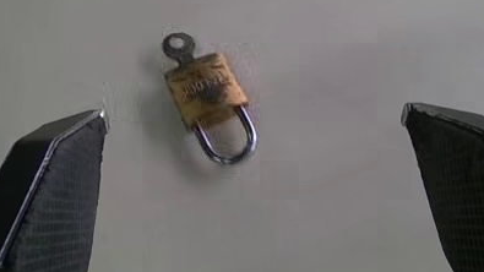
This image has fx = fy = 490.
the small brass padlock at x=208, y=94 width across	2 centimeters
